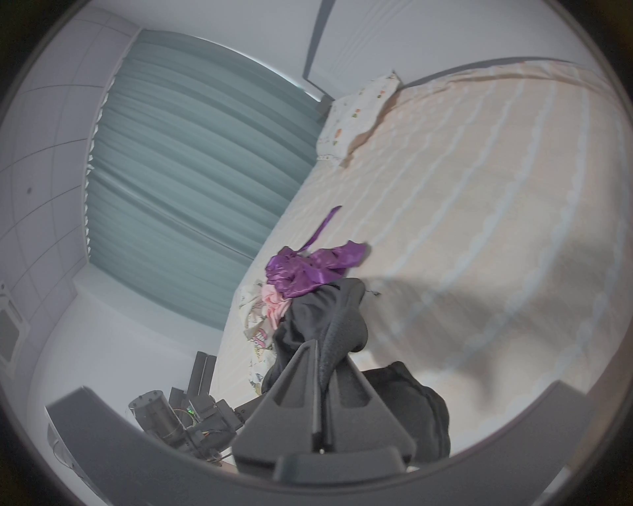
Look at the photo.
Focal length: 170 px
As for pixel (167, 184) and pixel (244, 386), the farther away is pixel (167, 184).
Ranking pixel (202, 282) and pixel (234, 174) by depth, the farther comes out as pixel (202, 282).
Going straight from pixel (244, 386) to pixel (269, 152) covers 1.64 metres.
